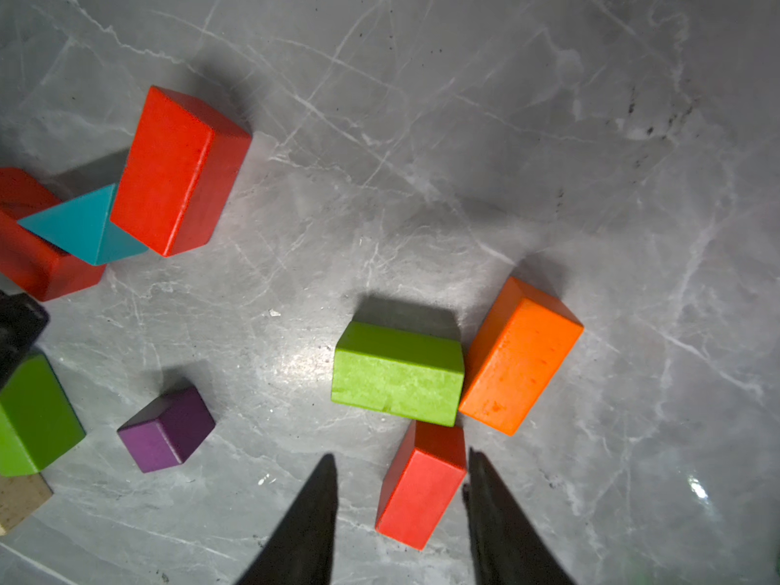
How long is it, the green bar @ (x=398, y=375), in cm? 6.1 cm
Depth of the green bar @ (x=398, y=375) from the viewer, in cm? 15.4 cm
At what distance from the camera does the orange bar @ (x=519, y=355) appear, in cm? 14.4 cm
